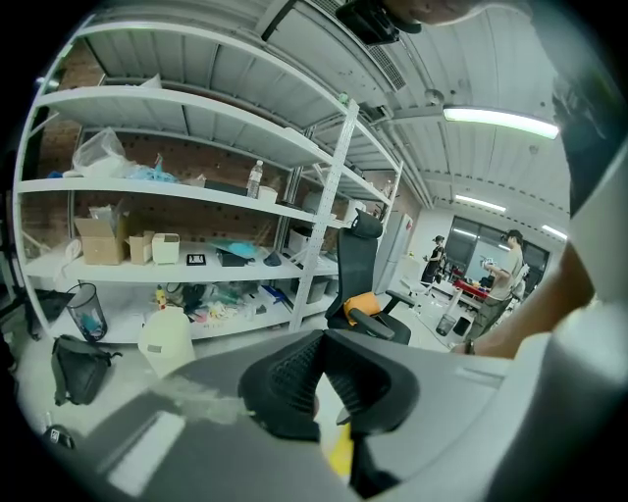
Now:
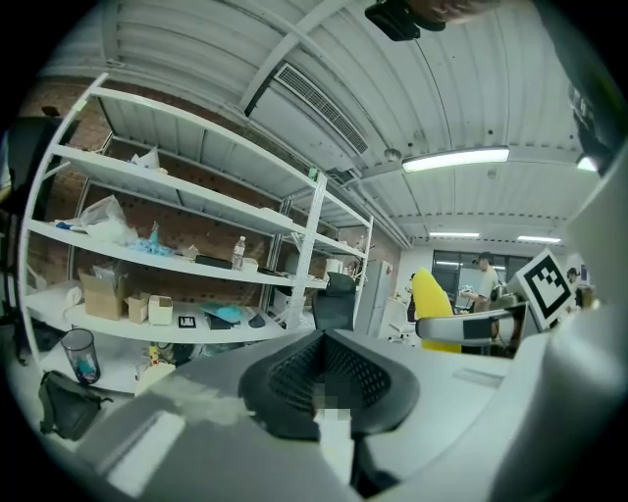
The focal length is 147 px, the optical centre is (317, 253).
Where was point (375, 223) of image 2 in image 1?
[402, 171]
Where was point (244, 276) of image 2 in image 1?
[261, 205]
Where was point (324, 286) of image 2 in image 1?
[348, 226]
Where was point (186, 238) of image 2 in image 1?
[194, 171]
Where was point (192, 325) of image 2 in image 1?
[202, 262]
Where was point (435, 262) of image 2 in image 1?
[452, 228]
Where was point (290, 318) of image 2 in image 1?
[308, 258]
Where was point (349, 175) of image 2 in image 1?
[380, 112]
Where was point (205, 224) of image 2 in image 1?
[215, 155]
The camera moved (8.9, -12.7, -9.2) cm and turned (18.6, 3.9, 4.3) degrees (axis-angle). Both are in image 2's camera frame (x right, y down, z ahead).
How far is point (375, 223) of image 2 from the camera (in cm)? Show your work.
In image 1: (402, 171)
Lens distortion: too large to triangulate
Depth by eye ≈ 304.3 cm
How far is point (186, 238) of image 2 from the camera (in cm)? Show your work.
In image 1: (194, 171)
Lens distortion: too large to triangulate
Depth by eye ≈ 102.4 cm
